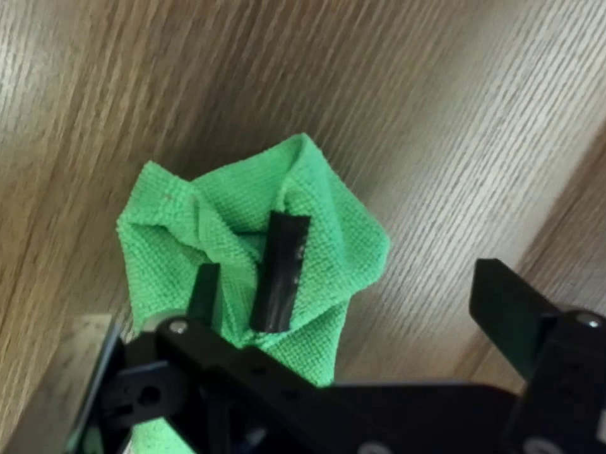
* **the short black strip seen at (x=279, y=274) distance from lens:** 16.1 cm
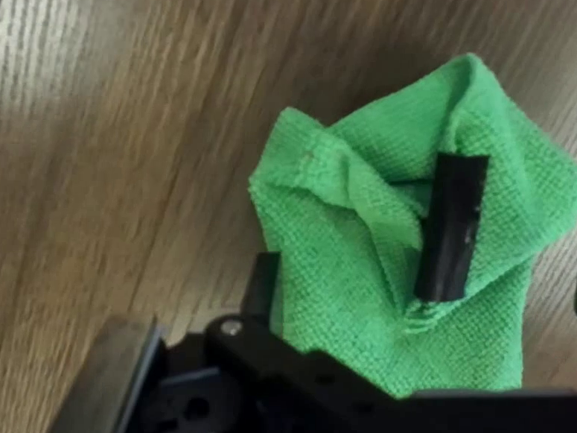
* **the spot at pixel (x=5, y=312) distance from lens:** 22.2 cm
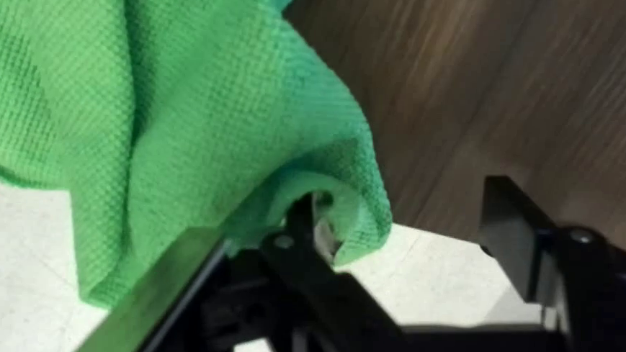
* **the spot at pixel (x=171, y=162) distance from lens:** 15.2 cm
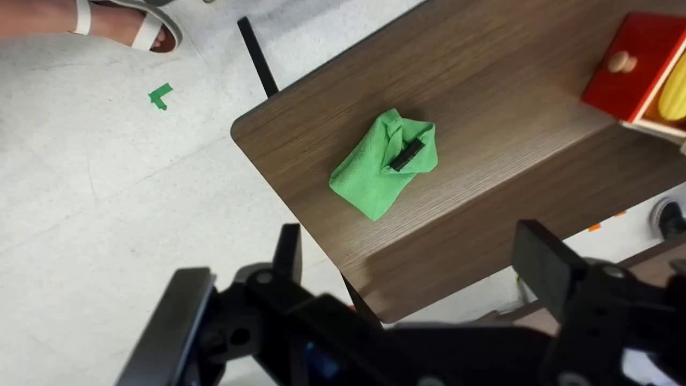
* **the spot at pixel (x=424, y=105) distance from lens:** 51.8 cm
